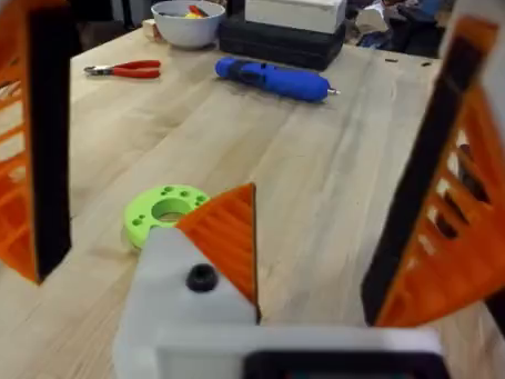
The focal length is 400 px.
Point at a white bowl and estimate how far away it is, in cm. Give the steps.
Position in the image: (188, 23)
Endpoints: (155, 24), (219, 24)
Size in pixels = 219 - 155 = 64 px
Physical size ≈ 12.7 cm
Distance = focal length × physical size / size in pixels = 400 × 12.7 / 64 = 79.4 cm
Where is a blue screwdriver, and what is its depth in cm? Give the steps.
Position in the image: (273, 79)
Endpoints: (271, 92), (278, 65)
Size in pixels = √((278 - 271)² + (92 - 65)²) = 28 px
Physical size ≈ 4.5 cm
Distance = focal length × physical size / size in pixels = 400 × 4.5 / 28 = 64.3 cm
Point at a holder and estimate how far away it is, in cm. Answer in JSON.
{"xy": [142, 213], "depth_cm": 39.4}
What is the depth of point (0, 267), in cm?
36.0
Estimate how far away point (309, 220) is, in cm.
43.0
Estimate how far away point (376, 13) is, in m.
1.353
